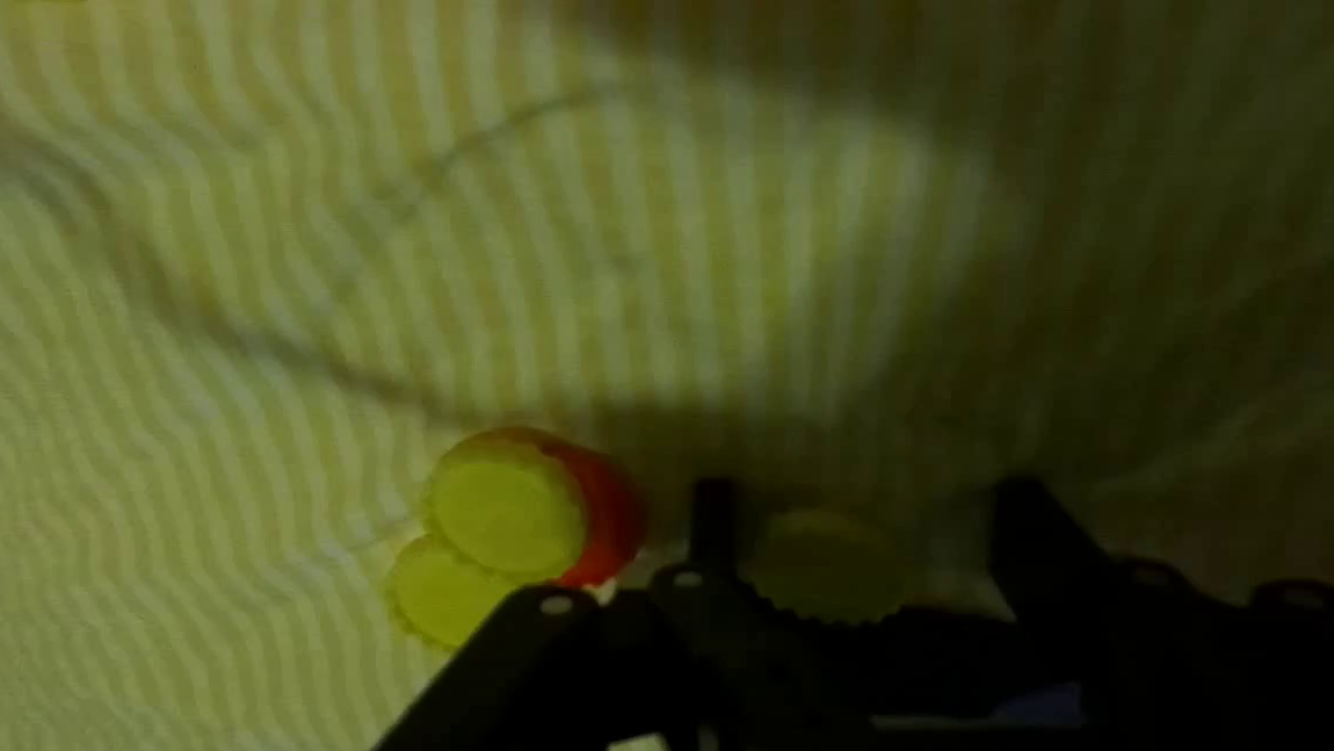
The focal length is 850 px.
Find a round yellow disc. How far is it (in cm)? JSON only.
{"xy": [827, 569], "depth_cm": 16.2}
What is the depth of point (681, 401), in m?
0.148
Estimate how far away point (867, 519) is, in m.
0.158
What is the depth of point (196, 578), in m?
0.185
